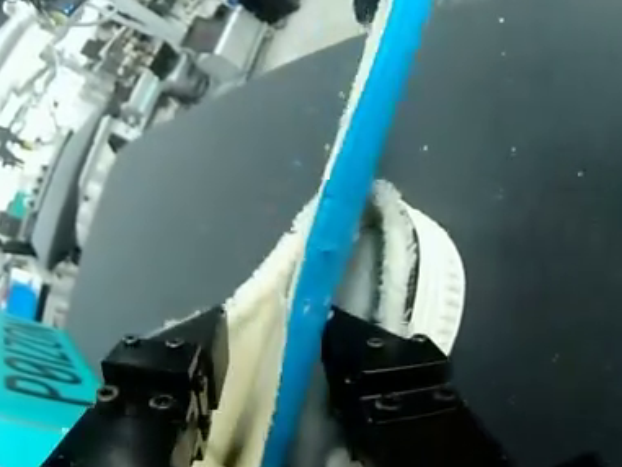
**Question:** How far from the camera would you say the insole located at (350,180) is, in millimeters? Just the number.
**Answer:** 90

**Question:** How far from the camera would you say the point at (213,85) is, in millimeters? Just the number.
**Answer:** 1950

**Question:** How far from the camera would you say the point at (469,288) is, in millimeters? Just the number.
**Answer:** 143

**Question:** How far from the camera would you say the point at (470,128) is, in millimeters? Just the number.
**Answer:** 163

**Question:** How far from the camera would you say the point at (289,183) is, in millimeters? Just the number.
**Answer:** 241

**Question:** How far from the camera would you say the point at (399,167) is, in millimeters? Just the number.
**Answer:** 186

